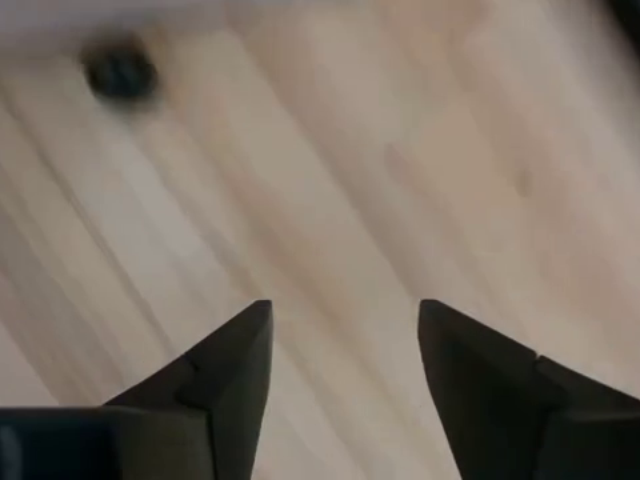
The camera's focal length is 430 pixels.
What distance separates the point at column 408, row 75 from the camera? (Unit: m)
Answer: 0.182
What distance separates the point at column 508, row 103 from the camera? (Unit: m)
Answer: 0.186
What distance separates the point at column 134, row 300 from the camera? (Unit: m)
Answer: 0.176
